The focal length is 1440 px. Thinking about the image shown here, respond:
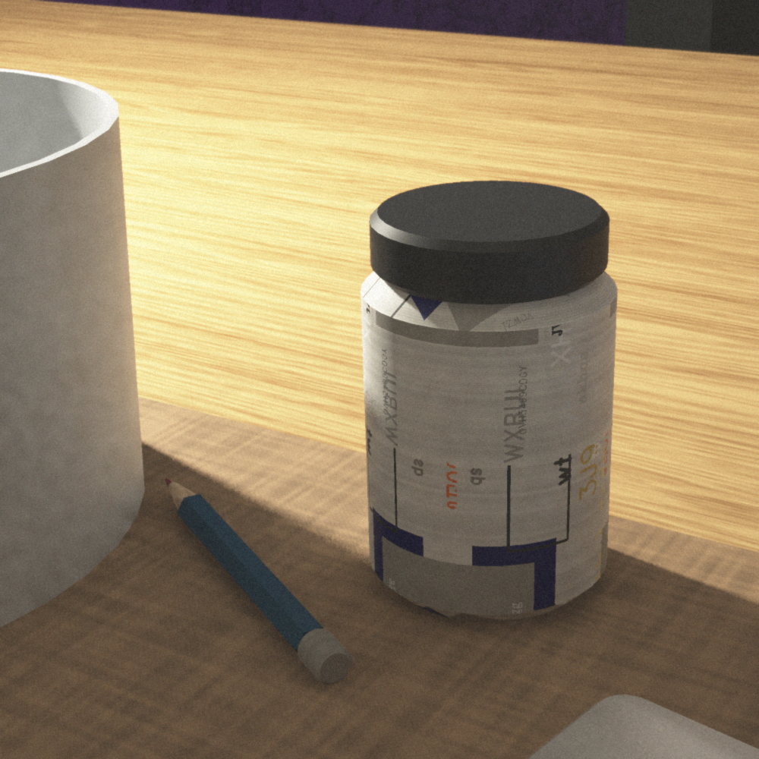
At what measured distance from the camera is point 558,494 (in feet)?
1.145

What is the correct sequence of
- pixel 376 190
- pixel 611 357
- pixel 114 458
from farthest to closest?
pixel 376 190 → pixel 114 458 → pixel 611 357

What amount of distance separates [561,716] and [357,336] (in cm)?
25.4

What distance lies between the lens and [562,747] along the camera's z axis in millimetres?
298

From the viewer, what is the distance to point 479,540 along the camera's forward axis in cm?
35.0

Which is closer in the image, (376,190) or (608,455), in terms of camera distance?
(608,455)

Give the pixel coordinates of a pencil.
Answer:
(263, 588)

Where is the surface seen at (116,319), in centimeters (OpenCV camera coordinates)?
(-7.2, -1.7, 39.5)

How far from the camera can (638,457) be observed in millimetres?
454

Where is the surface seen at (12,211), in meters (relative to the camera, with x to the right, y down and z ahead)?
(-0.087, -0.040, 0.340)

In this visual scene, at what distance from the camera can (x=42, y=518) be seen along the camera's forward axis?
0.371m

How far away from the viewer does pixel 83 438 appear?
38.1 centimetres

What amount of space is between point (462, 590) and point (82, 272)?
4.97 inches

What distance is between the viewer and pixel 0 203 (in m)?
0.336

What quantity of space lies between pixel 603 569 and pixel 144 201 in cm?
44.1

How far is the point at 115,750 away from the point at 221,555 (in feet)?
0.254

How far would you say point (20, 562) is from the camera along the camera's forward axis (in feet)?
1.211

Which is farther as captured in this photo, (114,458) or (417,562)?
(114,458)
